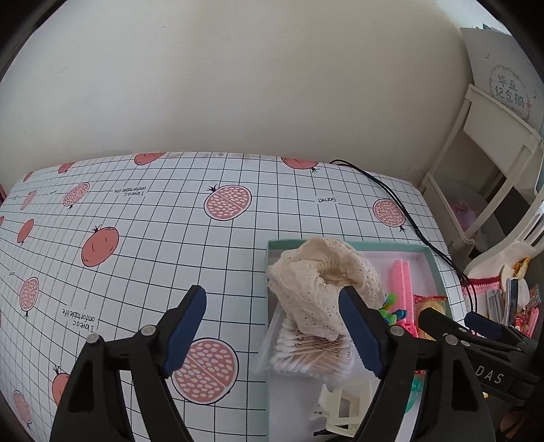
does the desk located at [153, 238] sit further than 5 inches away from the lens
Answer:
Yes
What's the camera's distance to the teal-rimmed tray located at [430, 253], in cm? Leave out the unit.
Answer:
23.1
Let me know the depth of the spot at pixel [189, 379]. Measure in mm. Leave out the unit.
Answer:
150
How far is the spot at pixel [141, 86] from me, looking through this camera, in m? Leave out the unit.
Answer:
0.287
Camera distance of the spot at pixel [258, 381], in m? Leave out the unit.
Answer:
0.159
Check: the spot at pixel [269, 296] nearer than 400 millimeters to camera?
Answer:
Yes
